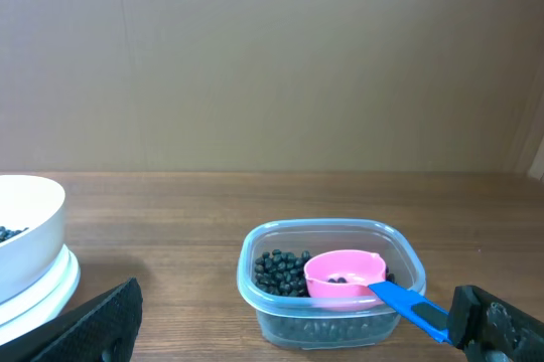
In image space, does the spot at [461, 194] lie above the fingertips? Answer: yes
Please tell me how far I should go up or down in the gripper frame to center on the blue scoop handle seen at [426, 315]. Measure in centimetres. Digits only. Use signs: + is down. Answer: 9.7
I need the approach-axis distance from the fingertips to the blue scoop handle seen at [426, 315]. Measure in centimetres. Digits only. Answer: 8.5
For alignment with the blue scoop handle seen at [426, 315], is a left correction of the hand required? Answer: no
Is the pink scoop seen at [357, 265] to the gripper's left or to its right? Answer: right
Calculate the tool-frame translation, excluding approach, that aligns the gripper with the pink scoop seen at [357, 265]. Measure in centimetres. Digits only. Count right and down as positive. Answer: (5.5, 14.1)
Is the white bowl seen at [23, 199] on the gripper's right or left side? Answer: left
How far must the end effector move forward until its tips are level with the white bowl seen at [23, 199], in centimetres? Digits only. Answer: 23.5
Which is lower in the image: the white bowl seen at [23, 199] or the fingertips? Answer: the fingertips
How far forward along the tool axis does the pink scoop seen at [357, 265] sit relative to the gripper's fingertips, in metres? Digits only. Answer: 0.189
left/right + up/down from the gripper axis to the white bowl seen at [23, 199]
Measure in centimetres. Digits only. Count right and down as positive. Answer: (-30.1, 9.3)
